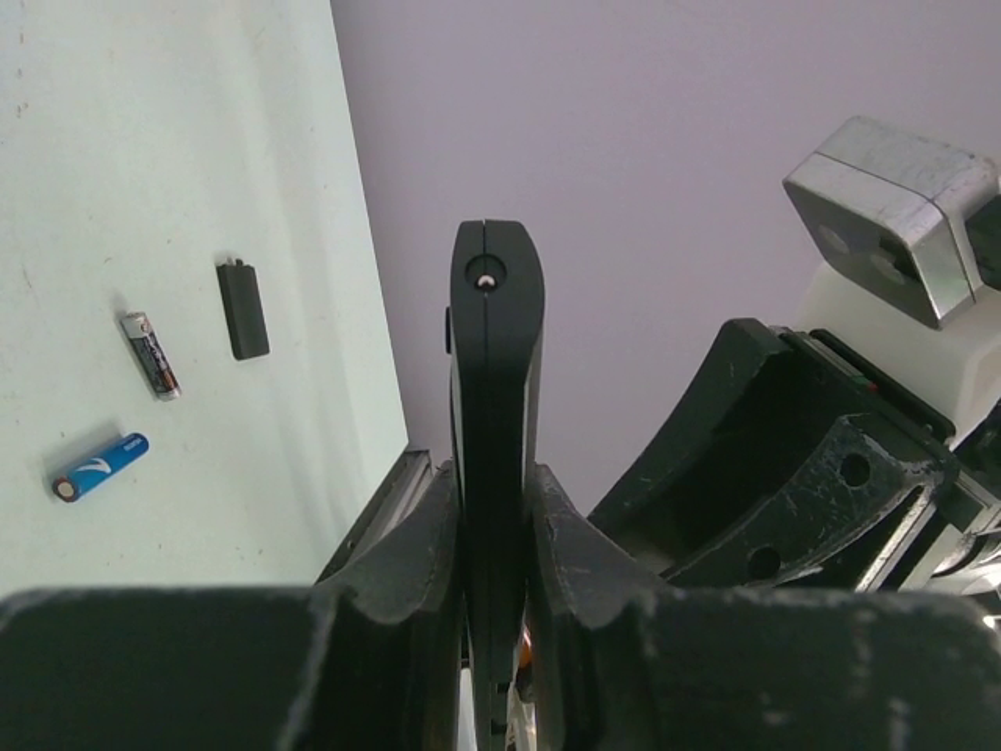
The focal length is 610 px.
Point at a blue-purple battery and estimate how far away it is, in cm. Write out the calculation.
Position in the image: (71, 485)
Endpoints: (57, 495), (143, 436)
Size in the image = sqrt((143 - 57)**2 + (495 - 436)**2) = 104 px
Physical size ~ 4.1 cm
Distance from the camera = focal length * physical size / size in the image = 610 * 4.1 / 104 = 24.0 cm
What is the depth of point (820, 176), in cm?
14.6
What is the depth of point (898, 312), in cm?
15.8
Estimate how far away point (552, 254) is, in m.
0.759
